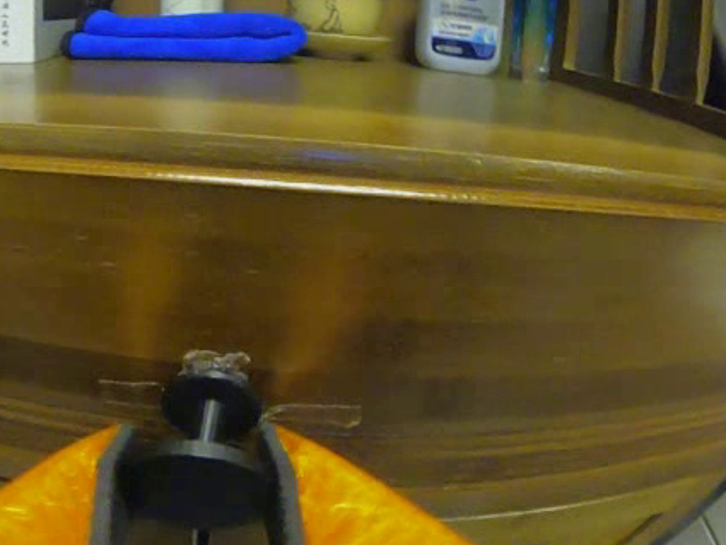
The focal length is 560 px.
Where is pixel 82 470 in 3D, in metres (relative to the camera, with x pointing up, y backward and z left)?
(-0.053, -0.107, 0.059)

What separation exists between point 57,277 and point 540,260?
0.128 meters

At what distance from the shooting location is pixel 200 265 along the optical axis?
13.3 centimetres

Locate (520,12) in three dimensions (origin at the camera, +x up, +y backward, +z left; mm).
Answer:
(212, -368, -131)

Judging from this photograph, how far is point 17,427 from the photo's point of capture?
0.158m

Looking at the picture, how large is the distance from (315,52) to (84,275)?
0.289m

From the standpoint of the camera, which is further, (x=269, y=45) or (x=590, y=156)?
(x=269, y=45)

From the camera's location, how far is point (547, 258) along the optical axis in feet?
0.478

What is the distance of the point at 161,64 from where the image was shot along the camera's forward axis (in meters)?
0.250

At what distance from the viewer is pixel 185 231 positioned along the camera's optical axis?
0.128 meters

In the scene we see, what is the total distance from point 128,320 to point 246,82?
0.410ft

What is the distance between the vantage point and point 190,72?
230mm

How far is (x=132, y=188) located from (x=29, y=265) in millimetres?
40

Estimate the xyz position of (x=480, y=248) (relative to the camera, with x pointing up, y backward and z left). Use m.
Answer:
(0.006, -0.141, -0.030)

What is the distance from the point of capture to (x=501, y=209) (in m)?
0.136

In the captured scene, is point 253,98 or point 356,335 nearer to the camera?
point 356,335

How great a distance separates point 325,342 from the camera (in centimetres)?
15.0

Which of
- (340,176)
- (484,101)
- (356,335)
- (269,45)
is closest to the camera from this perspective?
(340,176)

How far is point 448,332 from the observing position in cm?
15.3

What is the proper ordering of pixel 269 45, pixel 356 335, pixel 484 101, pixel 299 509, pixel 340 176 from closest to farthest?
pixel 299 509, pixel 340 176, pixel 356 335, pixel 484 101, pixel 269 45

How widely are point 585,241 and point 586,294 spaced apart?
2.0 centimetres

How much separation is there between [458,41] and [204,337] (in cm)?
31.9

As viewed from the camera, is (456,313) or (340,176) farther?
(456,313)
